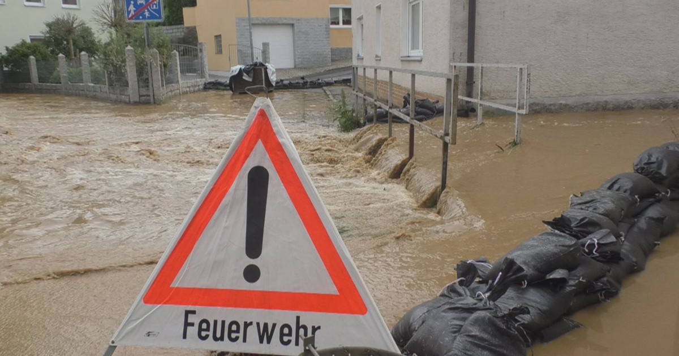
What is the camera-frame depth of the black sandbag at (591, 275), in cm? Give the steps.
Edges: (598, 261), (575, 293)
Actual span across the line of sight ≈ 20.3 cm
Apparent span = sqrt((598 - 575)^2 + (293 - 261)^2) = 39 px
Focal length ≈ 570 px
Distance = focal length * actual span / apparent span = 570 * 20.3 / 39 = 296.7 cm
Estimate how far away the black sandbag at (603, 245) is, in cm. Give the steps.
Edges: (579, 242), (622, 242)
Actual span across the line of sight ≈ 23.8 cm
Apparent span = 622 - 579 = 43 px
Distance = focal length * actual span / apparent span = 570 * 23.8 / 43 = 315.5 cm
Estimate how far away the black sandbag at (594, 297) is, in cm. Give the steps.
Edges: (567, 310), (621, 285)
Actual span across the line of sight ≈ 31.6 cm
Apparent span = sqrt((621 - 567)^2 + (310 - 285)^2) = 60 px
Distance = focal length * actual span / apparent span = 570 * 31.6 / 60 = 300.2 cm
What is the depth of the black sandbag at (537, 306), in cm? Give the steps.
Edges: (492, 302), (572, 302)
Actual span across the line of sight ≈ 37.9 cm
Apparent span = 572 - 492 = 80 px
Distance = focal length * actual span / apparent span = 570 * 37.9 / 80 = 270.0 cm
